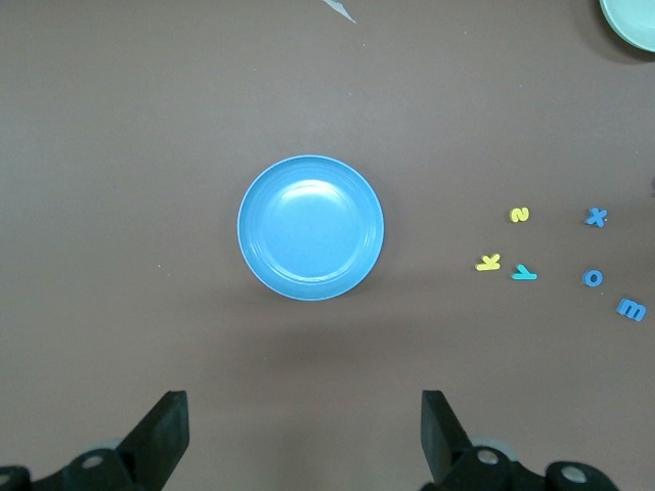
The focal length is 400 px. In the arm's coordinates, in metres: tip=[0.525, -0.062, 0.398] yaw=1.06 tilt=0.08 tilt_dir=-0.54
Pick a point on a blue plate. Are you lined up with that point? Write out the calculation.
Blue plate: pixel (310, 229)
Spot straight below the gripper: (324, 246)
Gap right in the image ≈ -0.018 m
Gap up in the image ≈ 0.023 m
Image right, in the arm's axes = (cos(yaw), sin(yaw)) = (cos(1.06), sin(1.06)) = (0.489, 0.872)
Image up, in the arm's axes = (-sin(yaw), cos(yaw)) = (-0.872, 0.489)
Move = gap right · image right + gap up · image up = -0.018 · (0.489, 0.872) + 0.023 · (-0.872, 0.489) = (-0.029, -0.004) m
New position = tip + move = (0.525, -0.062) + (-0.029, -0.004) = (0.496, -0.066) m
Distance to move = √((-0.029)² + (-0.004)²) = 0.029 m
Lined up (within 0.02 m)? 0.029 ≥ 0.02, so no
